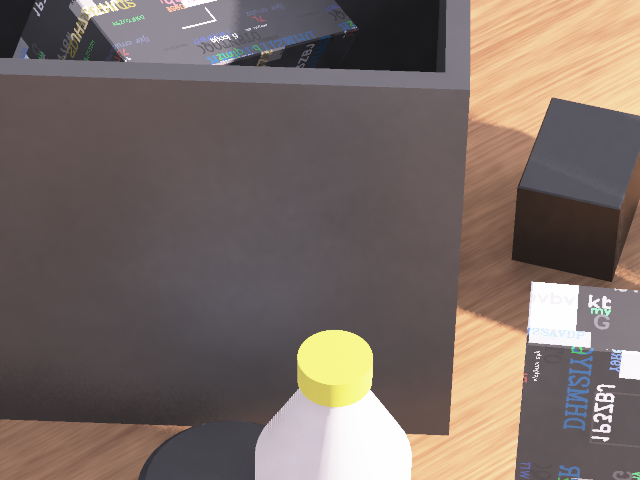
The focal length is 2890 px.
Question: distance from camera to pixel (260,277) in centimetres?
Answer: 131

Question: camera to the box seen at (579,190) longer than camera to pixel (122,64)?
Answer: Yes.

Question: Kindly provide the distance between pixel (605,280) and the box seen at (579,190). Use centimetres.
Answer: 5

Question: Say the depth of pixel (31,62). Use centimetres.
Answer: 123

Question: Pixel (156,146) or pixel (605,280): which one is farther away from the camera?
Answer: pixel (605,280)

Question: what's the real distance pixel (260,277) to pixel (328,181)
Use centimetres.
Answer: 7

Question: How far into the scene is pixel (328,181), counting from the camera in centimetres?
Answer: 126

Question: Length of the straight line joining pixel (122,64) and pixel (156,146) in centimetres?
Answer: 4

